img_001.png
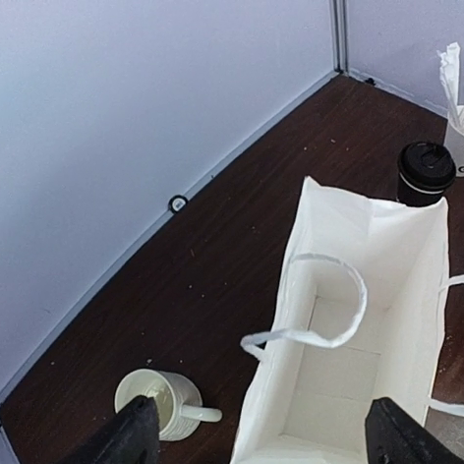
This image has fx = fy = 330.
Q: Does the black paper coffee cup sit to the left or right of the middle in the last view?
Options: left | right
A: right
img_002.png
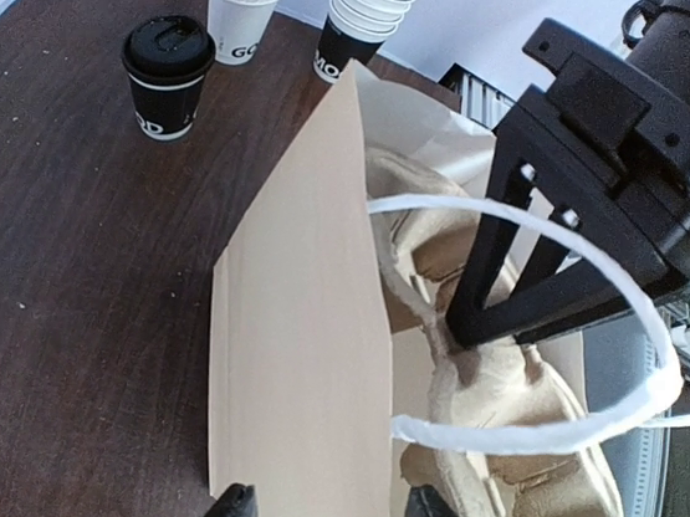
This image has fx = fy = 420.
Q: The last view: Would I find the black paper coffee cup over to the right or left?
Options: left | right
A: left
